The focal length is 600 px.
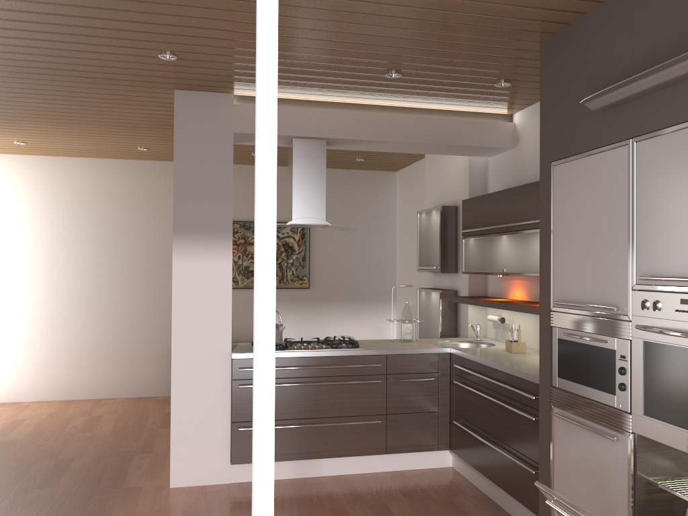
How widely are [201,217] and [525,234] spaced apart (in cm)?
217

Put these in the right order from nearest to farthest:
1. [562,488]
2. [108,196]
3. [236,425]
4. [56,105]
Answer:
[562,488] < [236,425] < [56,105] < [108,196]

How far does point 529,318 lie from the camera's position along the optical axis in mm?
4400

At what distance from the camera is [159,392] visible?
22.4 feet

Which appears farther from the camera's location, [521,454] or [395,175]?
[395,175]

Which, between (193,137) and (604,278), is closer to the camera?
(604,278)

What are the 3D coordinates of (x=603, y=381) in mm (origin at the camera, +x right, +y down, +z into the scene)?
(1155, 550, 2657)

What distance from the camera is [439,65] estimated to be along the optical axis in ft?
11.6

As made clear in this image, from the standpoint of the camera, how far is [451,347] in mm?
4426

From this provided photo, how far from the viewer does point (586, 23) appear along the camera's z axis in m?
2.79

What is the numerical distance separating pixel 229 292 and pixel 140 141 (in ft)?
8.01

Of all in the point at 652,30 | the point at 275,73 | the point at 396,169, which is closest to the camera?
the point at 275,73

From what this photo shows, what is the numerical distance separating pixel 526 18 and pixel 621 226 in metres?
1.10

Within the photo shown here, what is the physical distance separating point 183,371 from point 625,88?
10.3 ft

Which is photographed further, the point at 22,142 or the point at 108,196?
the point at 108,196

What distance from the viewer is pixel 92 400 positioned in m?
6.58

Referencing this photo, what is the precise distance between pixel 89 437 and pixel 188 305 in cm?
202

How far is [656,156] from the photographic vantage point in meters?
2.37

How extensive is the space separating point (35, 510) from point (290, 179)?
270cm

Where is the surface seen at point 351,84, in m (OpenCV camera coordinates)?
(0.05, -1.14, 3.91)

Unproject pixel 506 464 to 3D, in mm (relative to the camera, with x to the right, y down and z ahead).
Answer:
(976, 1237, 3568)

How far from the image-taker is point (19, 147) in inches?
241

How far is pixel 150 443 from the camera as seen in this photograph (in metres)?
5.01
